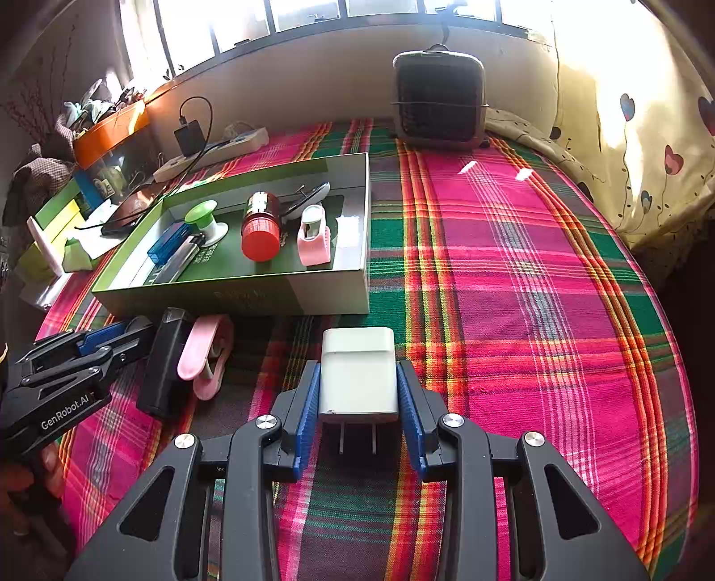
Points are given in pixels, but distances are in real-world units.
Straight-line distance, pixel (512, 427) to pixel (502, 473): 5.1 centimetres.
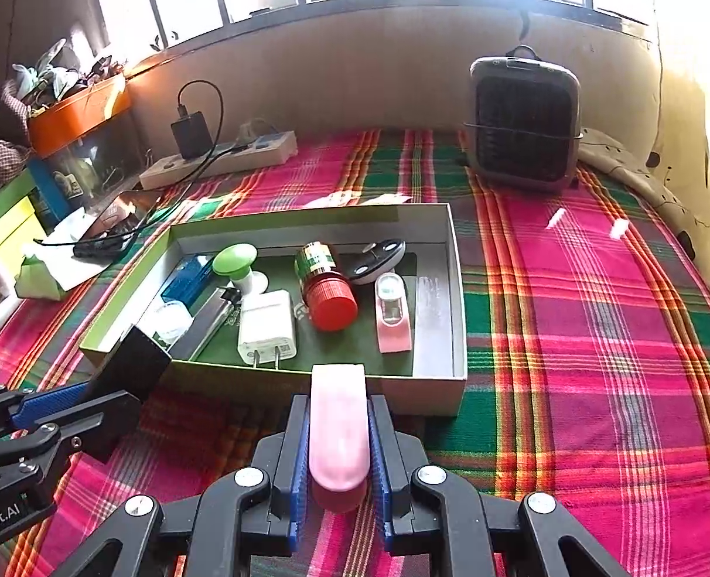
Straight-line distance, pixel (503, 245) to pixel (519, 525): 23.9 centimetres.
